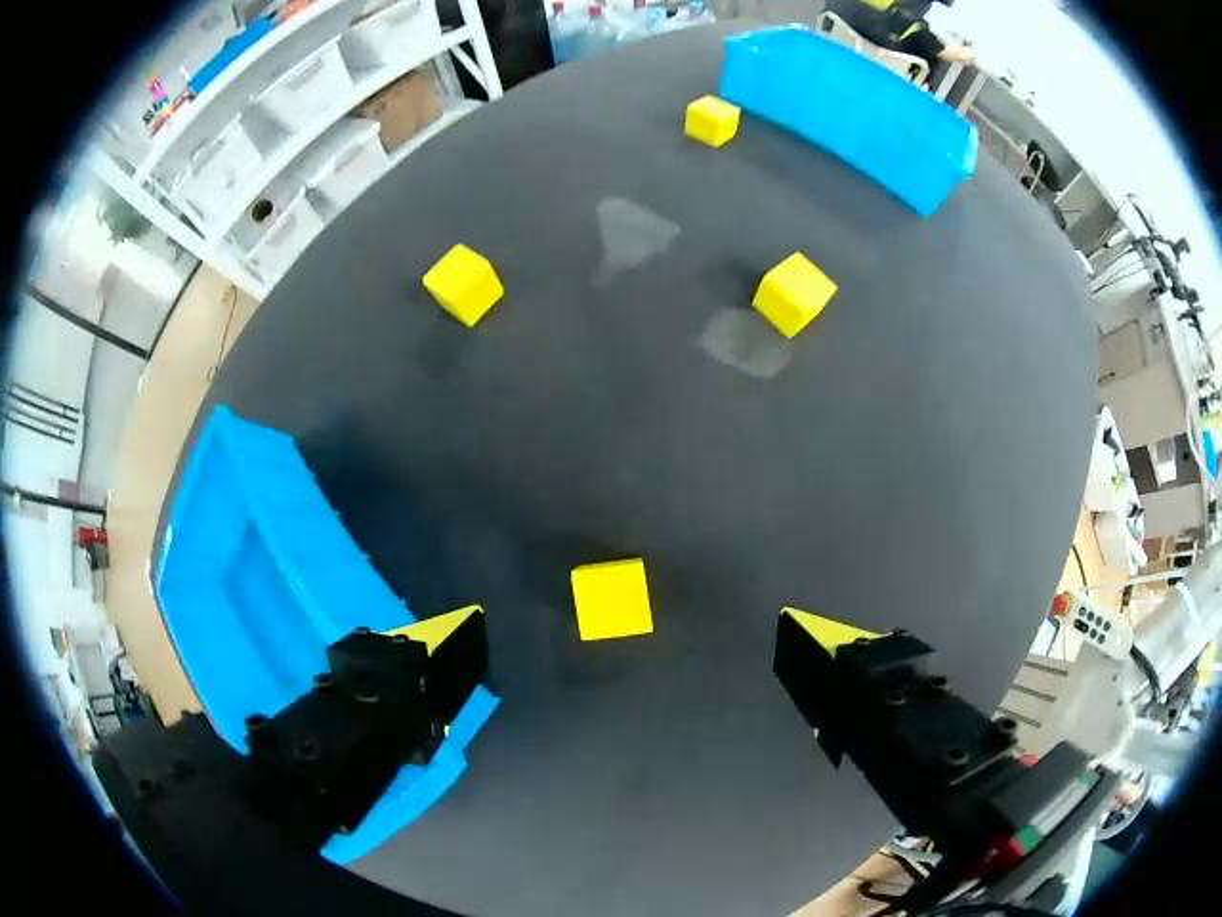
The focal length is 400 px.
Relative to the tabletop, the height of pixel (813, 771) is 0.0 cm.
